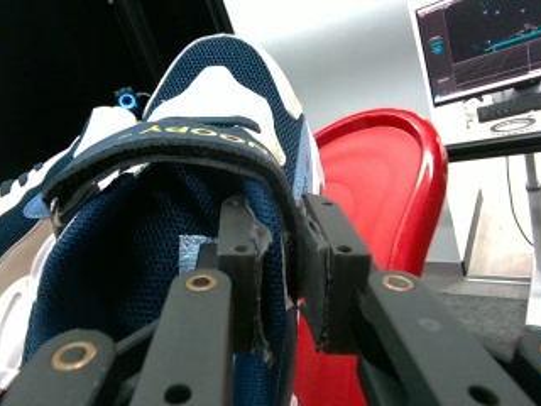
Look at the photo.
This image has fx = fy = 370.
Along the camera's viewing axis, the tray at pixel [386, 188] is 249 mm out.
The Euclidean distance from the tray at pixel [386, 188] to the sneaker at pixel [144, 229] measures 179 mm.
Of the sneaker at pixel [144, 229] and pixel [479, 203], the one in front from the camera's view is the sneaker at pixel [144, 229].
Pixel [516, 246] is more remote from the camera than the monitor at pixel [516, 38] by 498 mm.
Pixel [467, 100] appears at a camera distance of 1414 mm.
